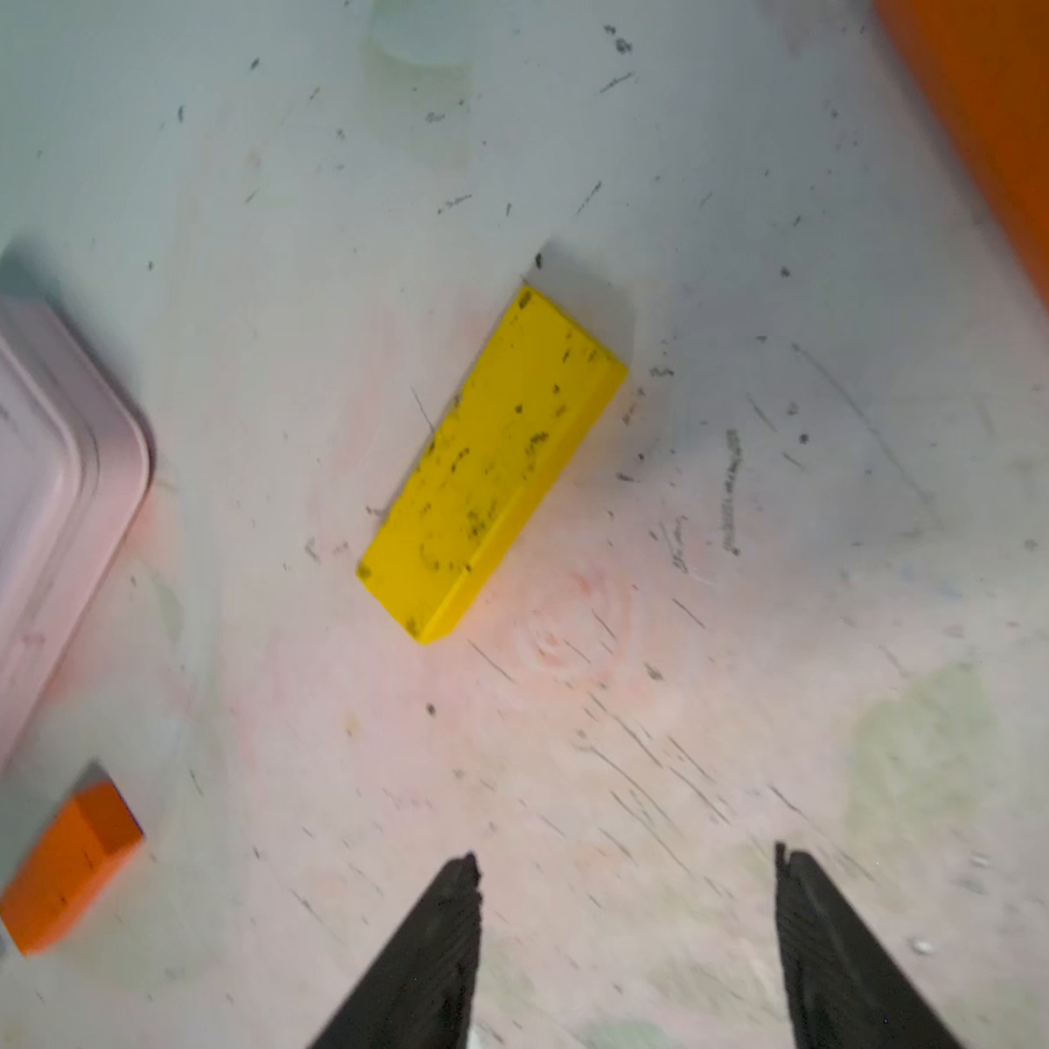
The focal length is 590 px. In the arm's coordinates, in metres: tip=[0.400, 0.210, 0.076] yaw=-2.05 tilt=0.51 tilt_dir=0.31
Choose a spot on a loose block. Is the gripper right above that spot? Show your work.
Loose block: at (493, 463)
Where the gripper would land: (708, 726)
Gap right in the image ≈ -0.053 m
Gap up in the image ≈ 0.064 m
Image right, in the arm's axes = (cos(yaw), sin(yaw)) = (cos(-2.05), sin(-2.05)) = (-0.461, -0.887)
Image up, in the arm's axes = (-sin(yaw), cos(yaw)) = (0.887, -0.461)
Move = gap right * image right + gap up * image up = -0.053 * (-0.461, -0.887) + 0.064 * (0.887, -0.461) = (0.081, 0.018) m
New position = tip + move = (0.400, 0.210) + (0.081, 0.018) = (0.481, 0.228) m
Length of the move = sqrt(0.081^2 + 0.018^2) = 0.083 m
Lined up (within 0.02 m)? 0.083 >= 0.02, so no
